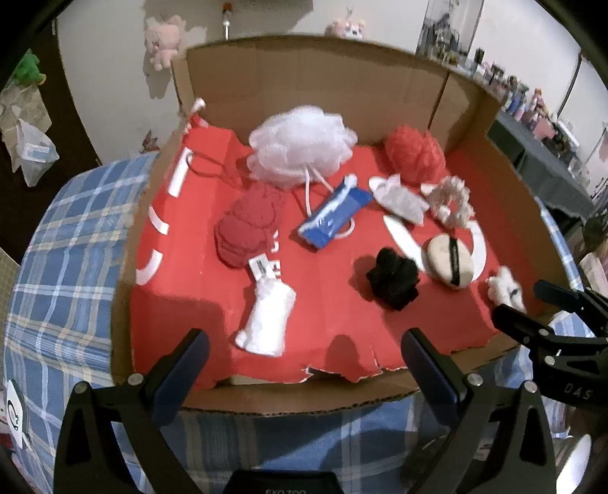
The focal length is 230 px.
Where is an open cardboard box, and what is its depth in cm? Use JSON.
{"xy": [312, 91], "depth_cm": 19.6}
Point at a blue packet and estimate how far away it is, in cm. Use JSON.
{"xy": [334, 214], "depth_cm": 18.3}
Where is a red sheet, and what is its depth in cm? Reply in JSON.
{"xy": [334, 304], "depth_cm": 16.5}
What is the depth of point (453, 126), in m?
0.23
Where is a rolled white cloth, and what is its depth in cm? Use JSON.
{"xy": [268, 319], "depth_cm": 13.5}
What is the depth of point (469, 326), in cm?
16.1
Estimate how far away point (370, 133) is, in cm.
24.8
